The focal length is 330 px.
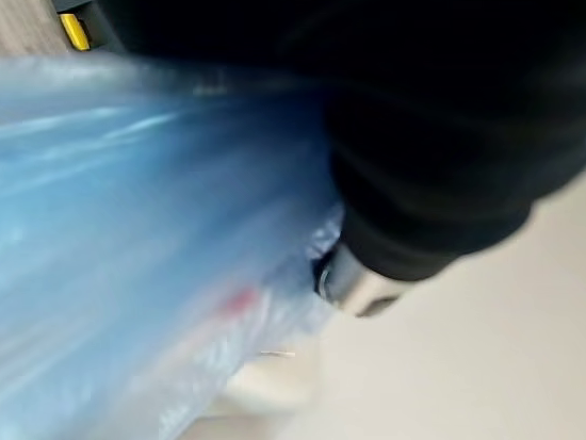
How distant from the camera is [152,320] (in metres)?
0.106

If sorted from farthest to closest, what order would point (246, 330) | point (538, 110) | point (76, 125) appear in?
point (246, 330)
point (76, 125)
point (538, 110)

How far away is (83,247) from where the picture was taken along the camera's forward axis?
95 mm

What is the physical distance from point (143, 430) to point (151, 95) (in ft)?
0.348

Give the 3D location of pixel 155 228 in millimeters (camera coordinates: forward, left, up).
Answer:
(98, 40, -3)

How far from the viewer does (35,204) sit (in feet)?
0.300

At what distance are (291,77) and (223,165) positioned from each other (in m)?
0.032

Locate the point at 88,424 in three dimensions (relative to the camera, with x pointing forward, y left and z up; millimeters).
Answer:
(104, 65, -65)

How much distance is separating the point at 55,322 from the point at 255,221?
6.3 centimetres

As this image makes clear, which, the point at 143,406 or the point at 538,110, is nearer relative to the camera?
the point at 538,110

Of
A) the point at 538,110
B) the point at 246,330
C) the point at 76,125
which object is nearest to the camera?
the point at 538,110

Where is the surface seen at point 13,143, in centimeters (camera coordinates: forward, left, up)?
(8.9, 7.1, 1.9)

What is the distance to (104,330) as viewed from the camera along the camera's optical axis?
3.93 inches

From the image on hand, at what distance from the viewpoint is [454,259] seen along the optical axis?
88mm

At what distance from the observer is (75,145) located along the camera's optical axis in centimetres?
9.1

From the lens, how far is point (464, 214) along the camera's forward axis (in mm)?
68

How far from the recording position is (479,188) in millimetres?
62

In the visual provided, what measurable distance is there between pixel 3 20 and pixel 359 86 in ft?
4.372

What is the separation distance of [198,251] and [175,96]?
4.3 cm

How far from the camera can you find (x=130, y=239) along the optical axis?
0.097 metres

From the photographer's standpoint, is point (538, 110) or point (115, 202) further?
point (115, 202)

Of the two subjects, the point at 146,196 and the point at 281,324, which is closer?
the point at 146,196
